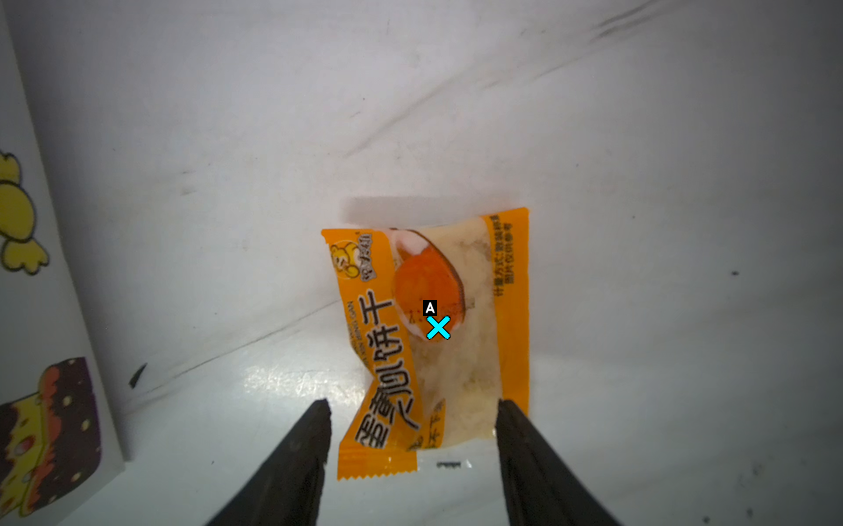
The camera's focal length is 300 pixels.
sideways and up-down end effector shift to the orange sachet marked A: 1 cm right / 2 cm up
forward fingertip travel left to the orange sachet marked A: 2 cm
